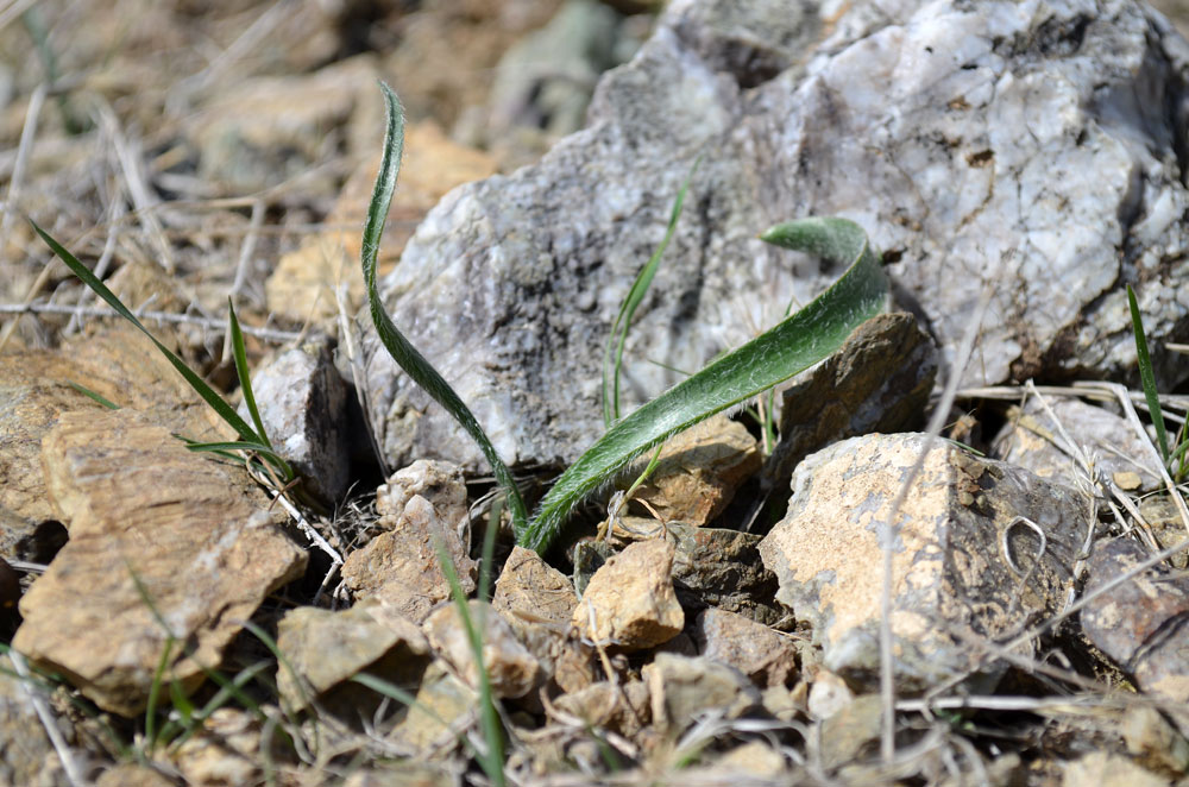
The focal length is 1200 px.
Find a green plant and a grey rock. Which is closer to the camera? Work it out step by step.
Green plant: at (679, 398), depth ≈ 22.6 cm
Grey rock: at (929, 555), depth ≈ 20.4 cm
Depths: 20.4 < 22.6
Closer to the camera: grey rock
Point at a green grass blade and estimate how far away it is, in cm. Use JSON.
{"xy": [390, 328], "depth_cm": 21.8}
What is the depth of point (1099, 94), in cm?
25.9
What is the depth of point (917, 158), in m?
0.260
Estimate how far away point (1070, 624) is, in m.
0.209
